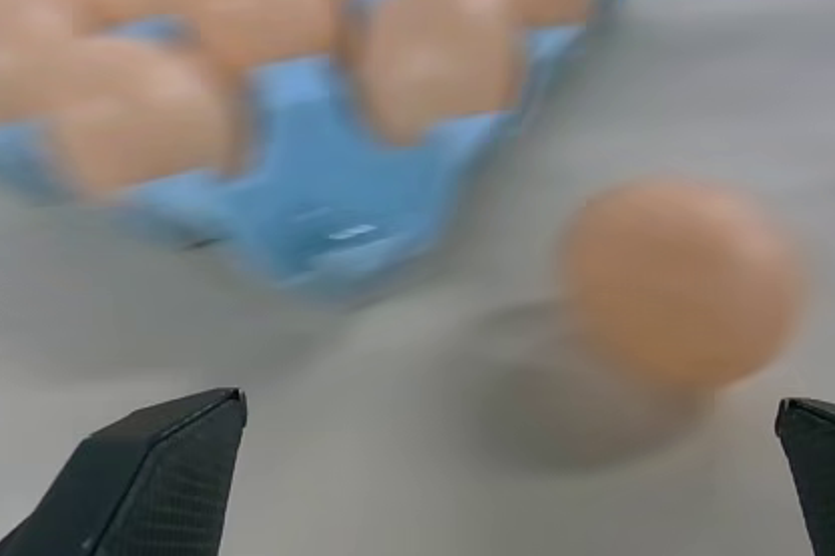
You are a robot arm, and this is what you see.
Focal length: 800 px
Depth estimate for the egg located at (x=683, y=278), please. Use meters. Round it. Approximately 0.14 m
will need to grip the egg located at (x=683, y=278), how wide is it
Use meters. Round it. Approximately 0.05 m
